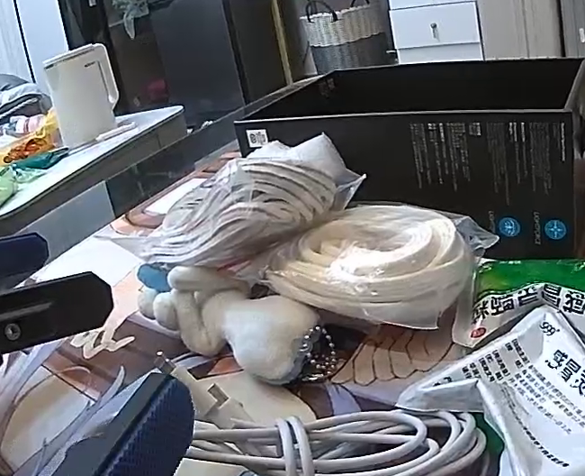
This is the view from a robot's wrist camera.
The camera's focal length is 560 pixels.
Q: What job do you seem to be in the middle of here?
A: Possibly sorting or packing tabletop items
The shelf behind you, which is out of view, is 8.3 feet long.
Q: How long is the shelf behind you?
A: The shelf behind you is 8.3 feet long.
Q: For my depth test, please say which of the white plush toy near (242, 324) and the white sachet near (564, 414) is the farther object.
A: The white plush toy
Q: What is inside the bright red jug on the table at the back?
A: The jug is white, and its contents aren't visible.
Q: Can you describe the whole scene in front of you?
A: You are looking over a cluttered, patterned surface with bagged coils of pale cord, a fluffy cream-coloured item with a bead chain, a loose bundle of cable and some printed packets. A large dark box stands behind them, and parts of a gripper show at the left. Further back are another table with a jug on it, a woven basket and some white drawers.
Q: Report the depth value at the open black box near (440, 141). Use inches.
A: 9.4 in
